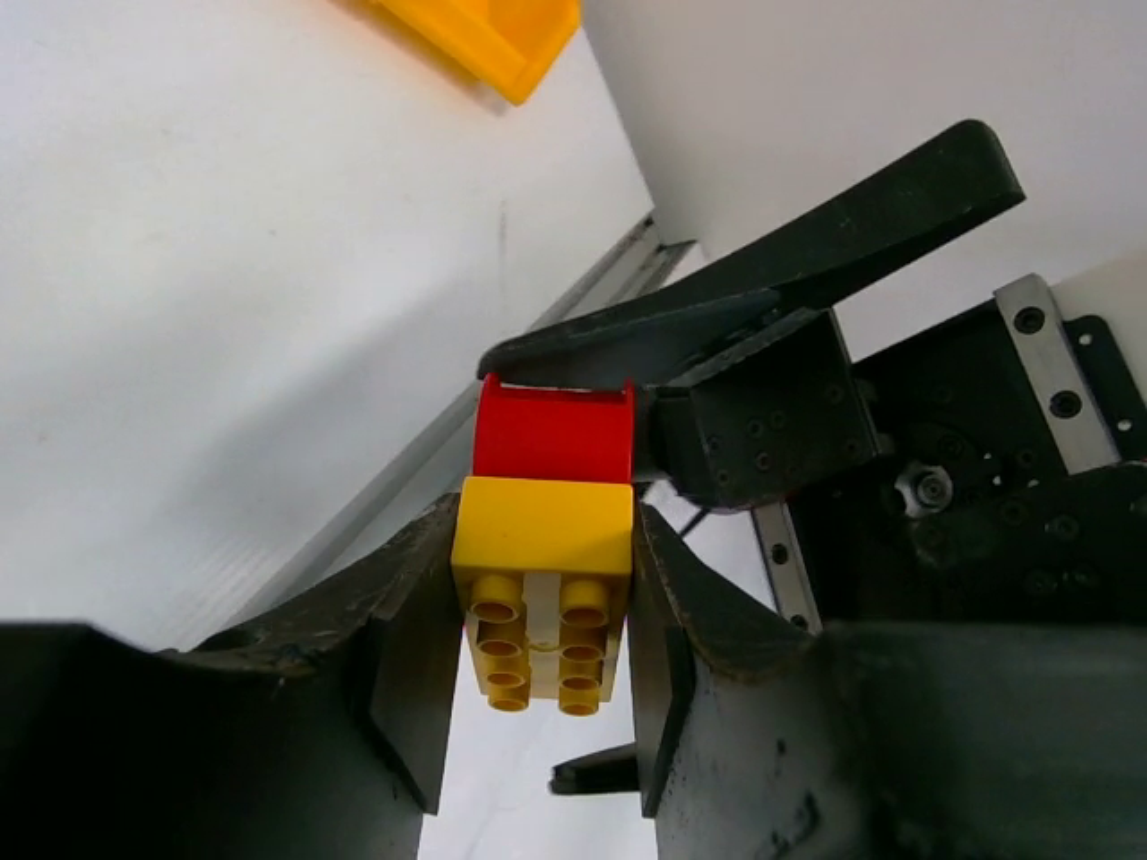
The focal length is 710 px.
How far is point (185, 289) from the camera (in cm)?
32.2
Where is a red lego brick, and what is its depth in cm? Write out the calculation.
Position in the image: (543, 434)
Endpoints: (478, 425), (631, 435)
Size in the image = √((631 - 478)² + (435 - 425)²) = 153 px
Actual size ≈ 3.1 cm
Depth = focal length × actual size / size in the image = 710 × 3.1 / 153 = 14.4 cm
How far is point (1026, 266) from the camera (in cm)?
60.5
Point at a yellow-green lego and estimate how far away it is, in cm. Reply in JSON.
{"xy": [543, 547], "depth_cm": 12.4}
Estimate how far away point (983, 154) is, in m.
0.15
